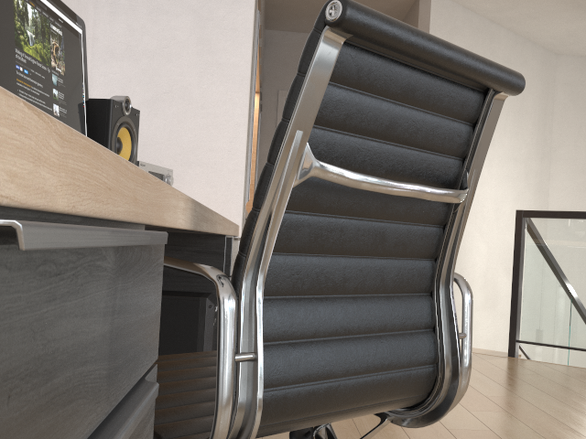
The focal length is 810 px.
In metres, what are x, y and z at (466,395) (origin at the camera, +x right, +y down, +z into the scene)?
(0.84, 0.86, 3.88)

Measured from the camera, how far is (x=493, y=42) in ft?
22.9

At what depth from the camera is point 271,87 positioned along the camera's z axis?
779 cm

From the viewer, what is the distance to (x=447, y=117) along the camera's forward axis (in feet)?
4.05

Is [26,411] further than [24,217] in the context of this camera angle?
No

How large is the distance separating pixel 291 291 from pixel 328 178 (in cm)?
17

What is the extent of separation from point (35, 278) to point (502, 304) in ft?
23.6

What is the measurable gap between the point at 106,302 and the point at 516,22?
6954 mm

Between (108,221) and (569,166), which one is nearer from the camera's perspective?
(108,221)

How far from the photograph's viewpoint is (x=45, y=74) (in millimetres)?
1995

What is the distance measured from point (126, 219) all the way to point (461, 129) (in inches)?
31.9

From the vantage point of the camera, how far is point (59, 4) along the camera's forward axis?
213 cm

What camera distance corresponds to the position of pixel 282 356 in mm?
1069

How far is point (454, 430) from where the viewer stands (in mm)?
3113

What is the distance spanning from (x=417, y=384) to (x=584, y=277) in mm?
4149

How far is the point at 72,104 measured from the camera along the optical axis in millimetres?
2192

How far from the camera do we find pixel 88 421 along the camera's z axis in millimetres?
472

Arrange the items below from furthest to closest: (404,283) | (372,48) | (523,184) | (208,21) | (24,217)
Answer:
1. (523,184)
2. (208,21)
3. (404,283)
4. (372,48)
5. (24,217)

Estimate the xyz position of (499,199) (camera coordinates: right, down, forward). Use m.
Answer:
(1.84, -0.18, 7.14)

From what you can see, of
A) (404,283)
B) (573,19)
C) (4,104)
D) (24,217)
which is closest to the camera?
(4,104)

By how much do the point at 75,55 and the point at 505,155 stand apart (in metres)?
5.55

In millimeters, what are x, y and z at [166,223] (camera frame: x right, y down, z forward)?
(-121, 4, 792)

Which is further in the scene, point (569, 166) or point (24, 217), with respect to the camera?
point (569, 166)
